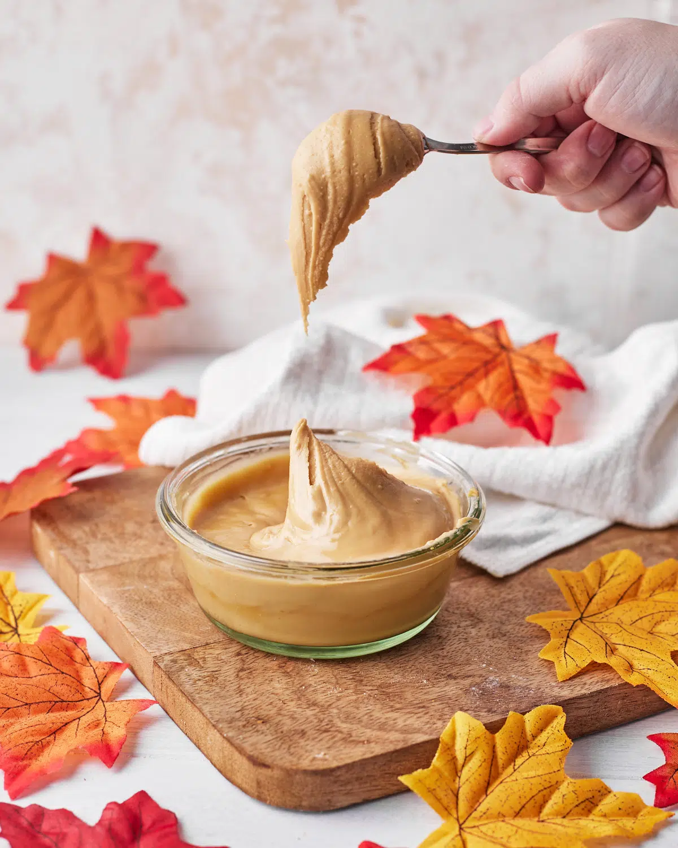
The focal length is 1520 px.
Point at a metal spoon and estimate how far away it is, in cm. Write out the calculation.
Position in the image: (491, 149)
Edge pixels: (424, 147), (559, 144)
Size in pixels = sqrt((559 - 424)^2 + (147 - 144)^2) = 135 px
Real size ≈ 5.8 cm
Depth = focal length * real size / size in pixels = 1520 * 5.8 / 135 = 65.3 cm
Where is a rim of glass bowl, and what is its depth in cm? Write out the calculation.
Position in the image: (295, 566)
Edge pixels: (155, 505), (483, 510)
Size in pixels = sqrt((483 - 155)^2 + (510 - 505)^2) = 328 px
Real size ≈ 12.8 cm
Depth = focal length * real size / size in pixels = 1520 * 12.8 / 328 = 59.3 cm
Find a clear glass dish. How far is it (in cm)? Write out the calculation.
Position in the image: (316, 588)
Edge pixels: (179, 552), (453, 567)
Size in pixels = sqrt((453 - 179)^2 + (567 - 552)^2) = 274 px
Real size ≈ 10.4 cm
Depth = focal length * real size / size in pixels = 1520 * 10.4 / 274 = 57.7 cm
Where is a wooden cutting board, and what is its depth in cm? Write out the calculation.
Position in the image: (307, 697)
Edge pixels: (47, 570), (663, 707)
Size in pixels = sqrt((663 - 47)^2 + (707 - 570)^2) = 631 px
Real size ≈ 23.7 cm
Depth = focal length * real size / size in pixels = 1520 * 23.7 / 631 = 57.1 cm
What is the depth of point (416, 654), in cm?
58.5
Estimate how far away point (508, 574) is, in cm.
64.3
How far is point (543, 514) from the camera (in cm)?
68.9
